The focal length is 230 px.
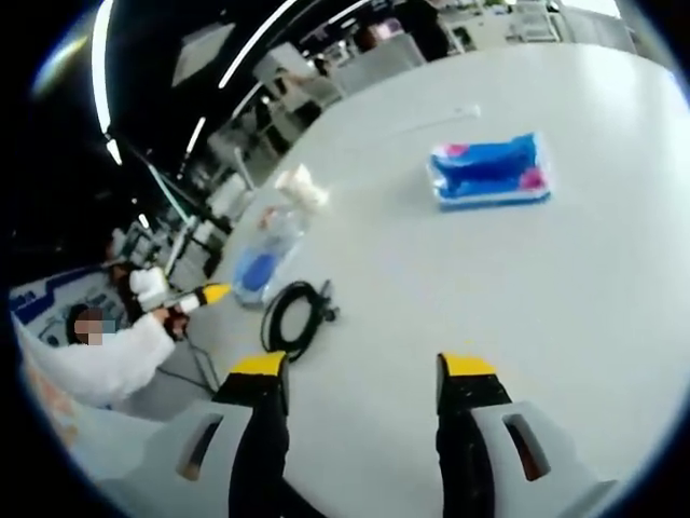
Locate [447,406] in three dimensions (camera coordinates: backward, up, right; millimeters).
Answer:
(-66, -57, 33)

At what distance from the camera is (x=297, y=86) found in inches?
97.68

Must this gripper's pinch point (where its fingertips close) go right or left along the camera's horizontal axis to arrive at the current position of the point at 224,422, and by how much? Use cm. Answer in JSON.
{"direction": "left", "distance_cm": 5.3}

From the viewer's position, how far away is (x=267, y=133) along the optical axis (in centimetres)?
364.6

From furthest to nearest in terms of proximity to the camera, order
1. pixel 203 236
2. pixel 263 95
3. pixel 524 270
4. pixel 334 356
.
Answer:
1. pixel 263 95
2. pixel 203 236
3. pixel 334 356
4. pixel 524 270

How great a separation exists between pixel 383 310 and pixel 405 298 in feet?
0.083

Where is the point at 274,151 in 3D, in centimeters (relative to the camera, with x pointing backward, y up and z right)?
(-385.6, 192.7, -159.0)

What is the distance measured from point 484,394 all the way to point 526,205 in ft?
0.636

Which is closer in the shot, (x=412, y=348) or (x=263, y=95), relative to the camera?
(x=412, y=348)

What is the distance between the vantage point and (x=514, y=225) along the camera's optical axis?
177 millimetres

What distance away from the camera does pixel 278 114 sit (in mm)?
3269

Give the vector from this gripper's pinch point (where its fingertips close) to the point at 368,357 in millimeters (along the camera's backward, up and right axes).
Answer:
(-67, -41, -2)

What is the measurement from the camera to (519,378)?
11.3 cm

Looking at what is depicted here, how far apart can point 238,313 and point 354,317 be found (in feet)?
0.880

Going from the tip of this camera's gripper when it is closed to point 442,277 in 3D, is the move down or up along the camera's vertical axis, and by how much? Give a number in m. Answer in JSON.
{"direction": "up", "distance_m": 0.032}

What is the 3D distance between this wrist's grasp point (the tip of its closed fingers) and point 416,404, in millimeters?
74

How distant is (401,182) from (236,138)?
4651mm

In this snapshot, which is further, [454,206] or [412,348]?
[454,206]

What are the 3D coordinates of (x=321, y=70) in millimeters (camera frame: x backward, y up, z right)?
(-2298, 2415, -477)

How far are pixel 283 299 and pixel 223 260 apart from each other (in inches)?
16.62

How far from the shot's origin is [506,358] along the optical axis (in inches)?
5.00

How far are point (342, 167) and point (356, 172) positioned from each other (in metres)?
0.060

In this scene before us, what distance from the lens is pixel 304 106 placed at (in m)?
2.703

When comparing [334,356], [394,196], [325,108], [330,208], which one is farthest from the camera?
[325,108]

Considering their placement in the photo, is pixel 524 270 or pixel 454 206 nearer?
pixel 524 270

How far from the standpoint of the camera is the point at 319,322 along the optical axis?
24.0 cm

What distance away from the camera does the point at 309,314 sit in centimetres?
26.8
